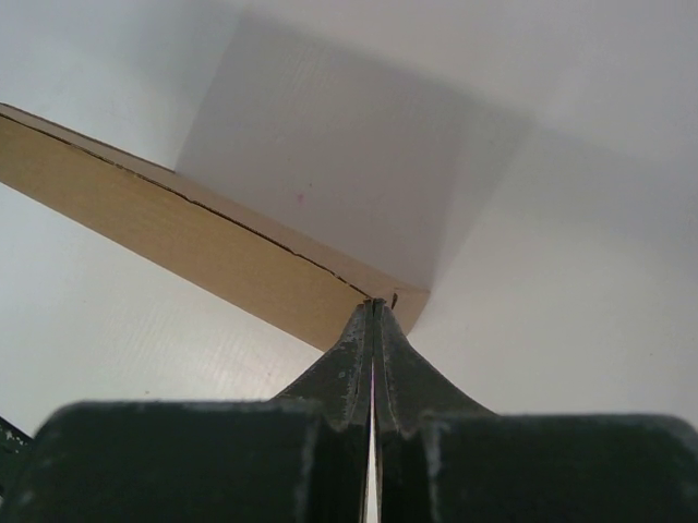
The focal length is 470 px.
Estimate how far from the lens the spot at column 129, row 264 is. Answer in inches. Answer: 13.9 in
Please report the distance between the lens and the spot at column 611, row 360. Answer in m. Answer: 0.264 m
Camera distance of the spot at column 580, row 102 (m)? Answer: 0.270 m
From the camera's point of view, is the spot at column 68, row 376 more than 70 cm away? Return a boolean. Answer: false
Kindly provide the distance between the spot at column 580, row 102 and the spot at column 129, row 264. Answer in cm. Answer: 32.5 cm
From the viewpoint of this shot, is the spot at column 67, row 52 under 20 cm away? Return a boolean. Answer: false
